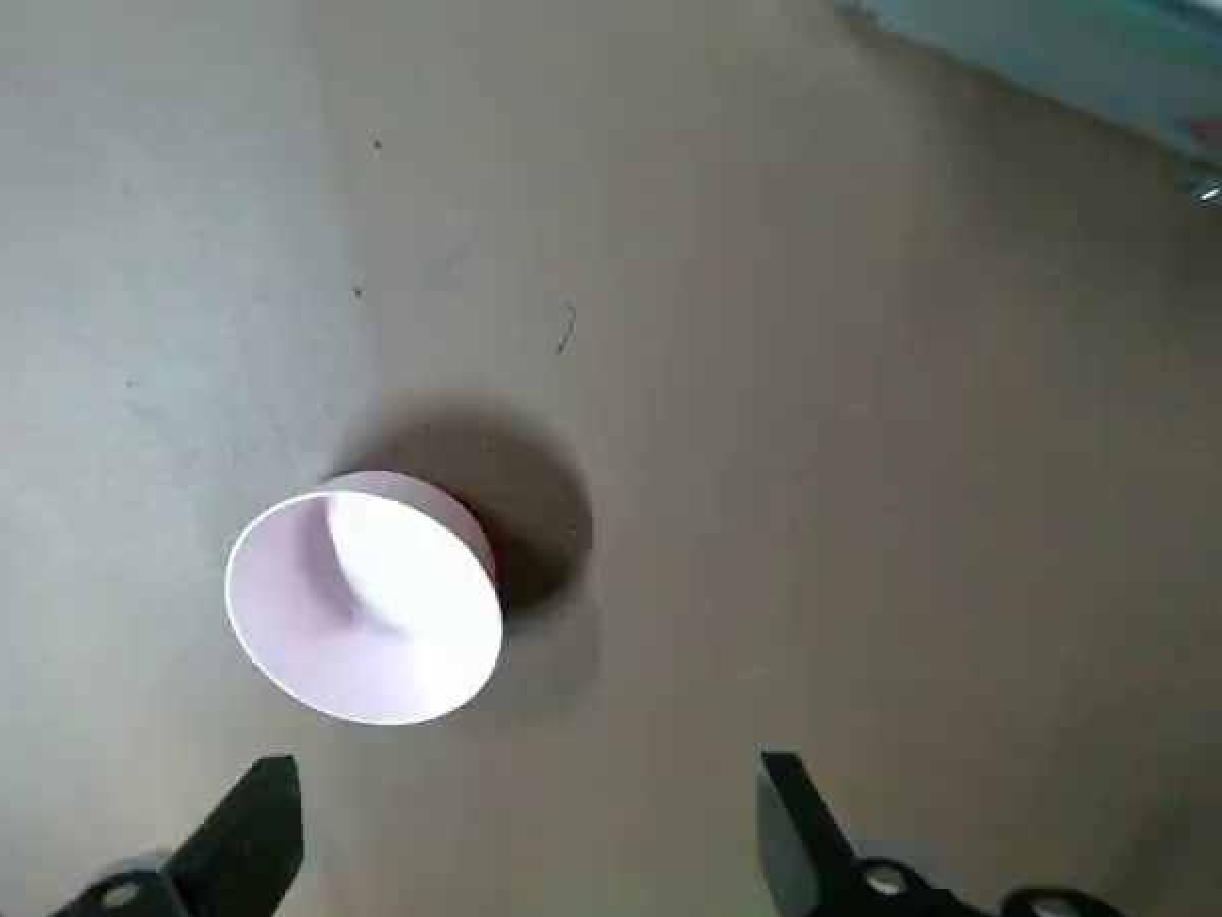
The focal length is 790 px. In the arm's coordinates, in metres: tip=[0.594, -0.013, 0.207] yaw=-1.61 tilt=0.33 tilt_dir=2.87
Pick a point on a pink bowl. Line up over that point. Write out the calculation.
Pink bowl: pixel (364, 598)
Going straight down, the gripper lands at: (596, 413)
Offset right in the image ≈ -0.117 m
Offset up in the image ≈ -0.103 m
Image right, in the arm's axes = (cos(yaw), sin(yaw)) = (cos(-1.61), sin(-1.61)) = (-0.039, -0.999)
Image up, in the arm's axes = (-sin(yaw), cos(yaw)) = (0.999, -0.039)
Move = offset right × image right + offset up × image up = -0.117 × (-0.039, -0.999) + (-0.103) × (0.999, -0.039) = (-0.098, 0.121) m
New position = tip + move = (0.594, -0.013) + (-0.098, 0.121) = (0.496, 0.108) m
Length of the move = √((-0.098)² + 0.121²) = 0.156 m
Lined up to begin with (within 0.02 m)? 0.156 ≥ 0.02, so no
